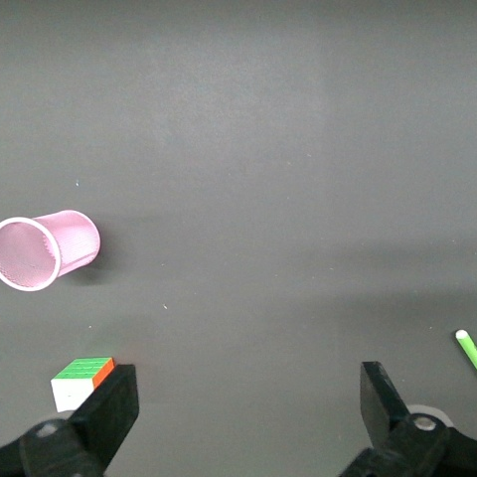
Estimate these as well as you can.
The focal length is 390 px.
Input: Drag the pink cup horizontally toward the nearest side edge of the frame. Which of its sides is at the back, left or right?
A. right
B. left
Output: A.
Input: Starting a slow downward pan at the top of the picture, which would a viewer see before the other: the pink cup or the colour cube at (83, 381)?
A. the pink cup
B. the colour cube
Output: A.
